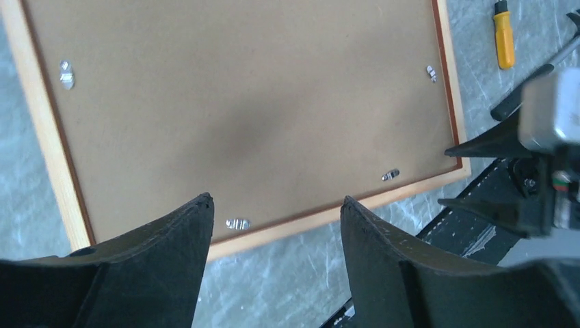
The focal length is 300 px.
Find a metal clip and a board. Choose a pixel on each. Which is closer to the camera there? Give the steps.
Metal clip: at (67, 76), depth ≈ 24.7 cm
Board: at (256, 102), depth ≈ 29.6 cm
Compare the depths: 24.7 < 29.6
Closer to the camera: metal clip
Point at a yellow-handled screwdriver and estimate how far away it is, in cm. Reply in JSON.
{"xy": [504, 33], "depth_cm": 39.2}
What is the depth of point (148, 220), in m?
0.27
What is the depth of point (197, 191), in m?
0.28
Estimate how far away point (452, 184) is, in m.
0.39
